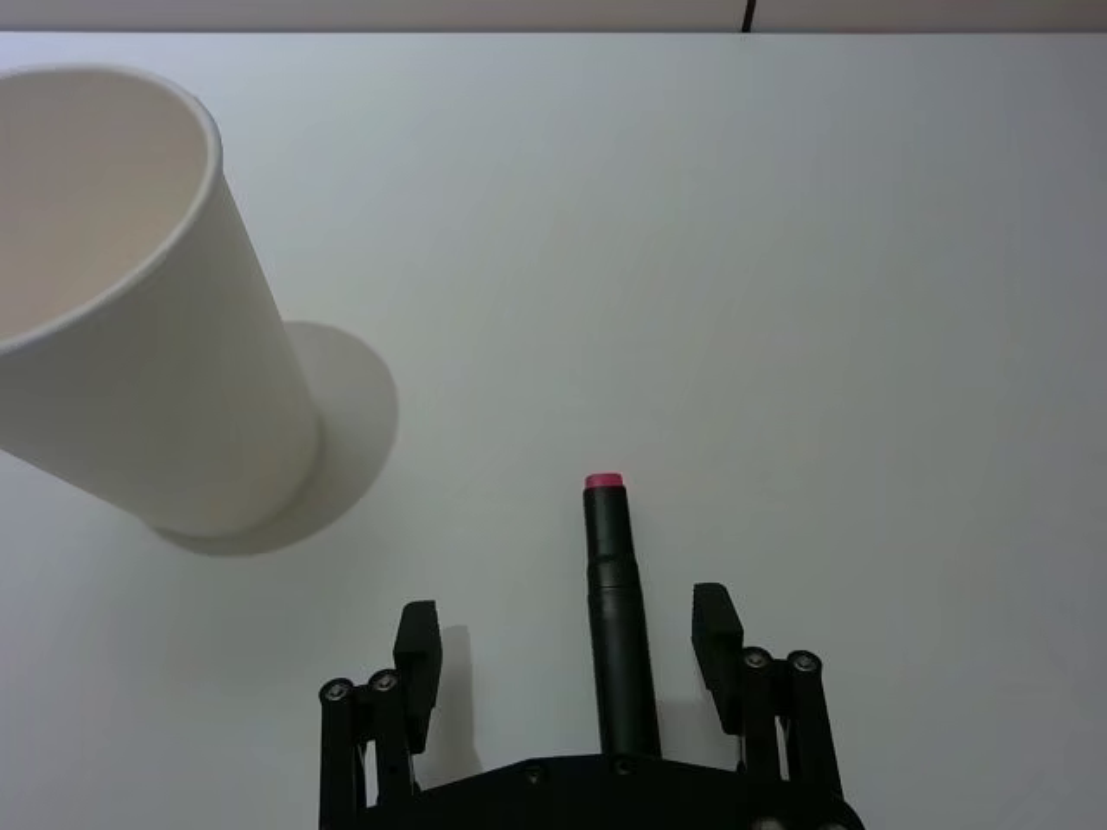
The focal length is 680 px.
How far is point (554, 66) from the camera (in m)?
0.33
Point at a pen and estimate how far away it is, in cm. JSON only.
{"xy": [614, 597], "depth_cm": 19.0}
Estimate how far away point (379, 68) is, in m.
0.33
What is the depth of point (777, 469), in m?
0.23
